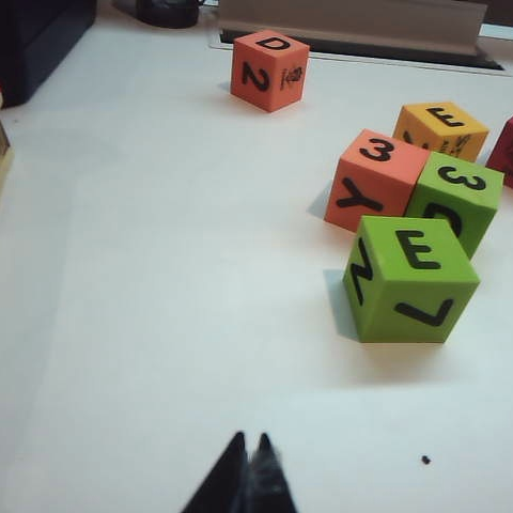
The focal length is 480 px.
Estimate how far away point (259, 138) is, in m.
0.415
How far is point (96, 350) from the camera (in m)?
0.235
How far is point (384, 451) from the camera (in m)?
0.220
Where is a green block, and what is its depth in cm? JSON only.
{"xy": [410, 280], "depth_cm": 23.5}
